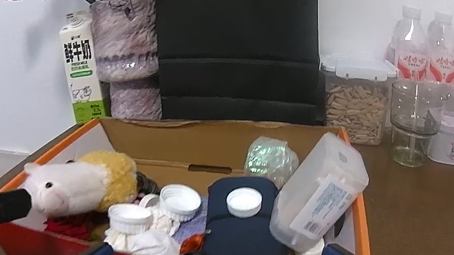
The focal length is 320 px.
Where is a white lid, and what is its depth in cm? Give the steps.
Pixel: (243, 202)
Opposite edges: (226, 202), (261, 202)
Span in pixels = 261 - 226 = 35 px
True span ≈ 3.0 cm
Depth = focal length × true span / span in pixels = 320 × 3.0 / 35 = 27.4 cm
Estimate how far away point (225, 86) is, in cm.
48.3
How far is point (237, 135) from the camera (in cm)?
38.7
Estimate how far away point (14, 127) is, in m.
0.858
